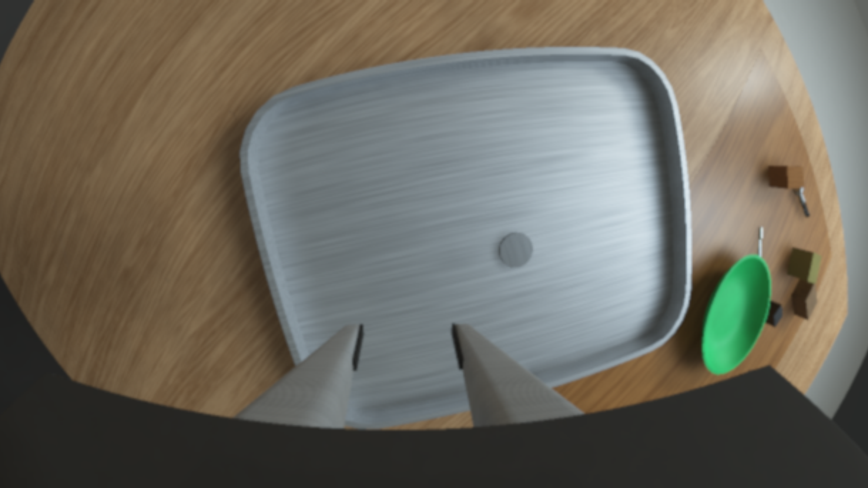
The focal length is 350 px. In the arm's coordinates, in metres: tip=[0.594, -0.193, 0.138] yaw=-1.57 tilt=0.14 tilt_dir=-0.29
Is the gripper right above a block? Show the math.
Block: pixel (786, 177)
Going straight down, the gripper lands at: (399, 258)
Error right in the image ≈ 0.377 m
Error up in the image ≈ 0.081 m
Image right, in the arm's axes = (cos(yaw), sin(yaw)) = (cos(-1.57), sin(-1.57)) = (0.001, -1.000)
Image up, in the arm's axes = (-sin(yaw), cos(yaw)) = (1.000, 0.001)
Move = error right × image right + error up × image up = 0.377 × (0.001, -1.000) + 0.081 × (1.000, 0.001) = (0.081, -0.377) m
Goal = tip + move = (0.594, -0.193) + (0.081, -0.377) = (0.675, -0.570) m
Distance to move = √(0.081² + (-0.377)²) = 0.386 m
Lined up (within 0.02 m)? 0.386 ≥ 0.02, so no
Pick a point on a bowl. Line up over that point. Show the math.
Bowl: pixel (736, 314)
Going straight down, the gripper lands at: (399, 258)
Error right in the image ≈ 0.336 m
Error up in the image ≈ -0.063 m
Image right, in the arm's axes = (cos(yaw), sin(yaw)) = (cos(-1.57), sin(-1.57)) = (0.001, -1.000)
Image up, in the arm's axes = (-sin(yaw), cos(yaw)) = (1.000, 0.001)
Move = error right × image right + error up × image up = 0.336 × (0.001, -1.000) + (-0.063) × (1.000, 0.001) = (-0.063, -0.336) m
Goal = tip + move = (0.594, -0.193) + (-0.063, -0.336) = (0.531, -0.529) m
Distance to move = √((-0.063)² + (-0.336)²) = 0.342 m
Already lined up (within 0.02 m)? 0.342 ≥ 0.02, so no
